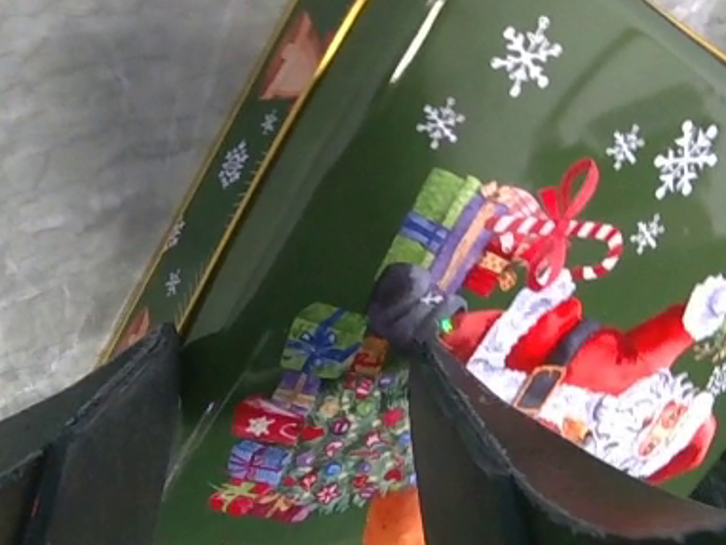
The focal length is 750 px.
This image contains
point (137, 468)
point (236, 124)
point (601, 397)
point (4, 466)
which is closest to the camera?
point (4, 466)

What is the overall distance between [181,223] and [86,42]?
0.044 meters

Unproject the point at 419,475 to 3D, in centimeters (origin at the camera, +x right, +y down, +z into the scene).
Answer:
(1.0, 3.6, 13.4)

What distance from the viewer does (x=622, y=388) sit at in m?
0.192

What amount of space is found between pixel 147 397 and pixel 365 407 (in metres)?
0.052

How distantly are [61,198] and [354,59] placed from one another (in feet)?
0.269

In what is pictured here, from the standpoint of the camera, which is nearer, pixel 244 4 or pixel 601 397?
pixel 244 4

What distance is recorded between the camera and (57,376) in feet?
0.634

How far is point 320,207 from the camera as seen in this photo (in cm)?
13.3

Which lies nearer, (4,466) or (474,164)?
(4,466)

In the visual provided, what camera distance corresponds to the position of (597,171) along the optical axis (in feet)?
0.508

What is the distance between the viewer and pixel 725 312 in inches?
7.68

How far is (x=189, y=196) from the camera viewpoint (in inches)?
6.81

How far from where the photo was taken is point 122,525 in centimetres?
10.9

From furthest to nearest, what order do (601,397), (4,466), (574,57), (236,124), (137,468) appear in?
(601,397) > (236,124) > (574,57) > (137,468) > (4,466)

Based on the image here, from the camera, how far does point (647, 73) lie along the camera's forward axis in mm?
149

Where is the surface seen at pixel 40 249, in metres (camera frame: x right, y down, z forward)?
(-0.077, -0.005, 0.174)

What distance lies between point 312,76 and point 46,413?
0.248 ft

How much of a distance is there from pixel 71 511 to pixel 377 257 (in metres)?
0.074

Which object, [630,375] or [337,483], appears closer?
[337,483]

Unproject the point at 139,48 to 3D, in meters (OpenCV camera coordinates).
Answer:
(-0.050, -0.050, 0.162)

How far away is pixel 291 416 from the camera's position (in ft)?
0.499
